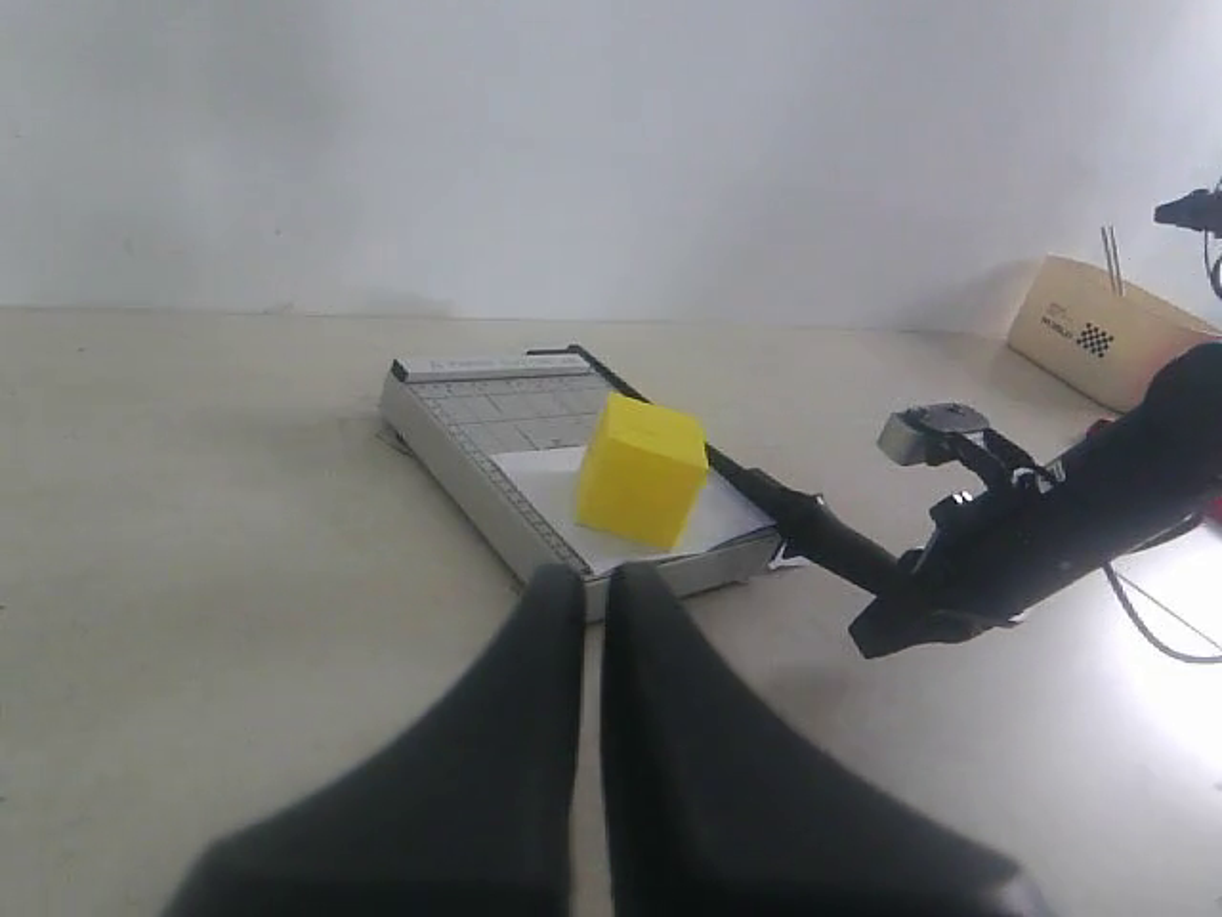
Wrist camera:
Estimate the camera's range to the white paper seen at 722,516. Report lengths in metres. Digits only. 0.586
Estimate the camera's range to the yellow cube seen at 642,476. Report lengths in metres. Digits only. 0.516
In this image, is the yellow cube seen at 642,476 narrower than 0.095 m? yes
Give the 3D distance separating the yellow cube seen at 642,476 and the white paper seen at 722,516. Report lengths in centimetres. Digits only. 9.4
